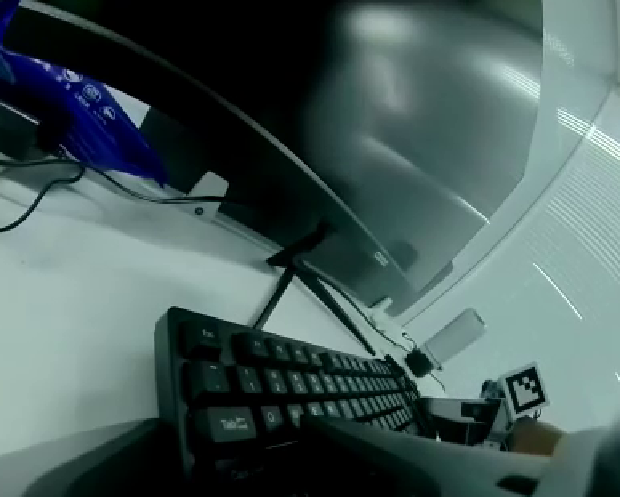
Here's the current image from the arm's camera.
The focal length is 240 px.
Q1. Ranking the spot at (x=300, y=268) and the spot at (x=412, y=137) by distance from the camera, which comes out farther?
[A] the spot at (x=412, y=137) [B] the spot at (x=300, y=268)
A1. [B] the spot at (x=300, y=268)

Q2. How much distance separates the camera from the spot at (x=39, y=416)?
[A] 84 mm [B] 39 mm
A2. [B] 39 mm

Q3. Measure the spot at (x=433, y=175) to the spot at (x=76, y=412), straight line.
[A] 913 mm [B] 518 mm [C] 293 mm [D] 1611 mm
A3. [C] 293 mm

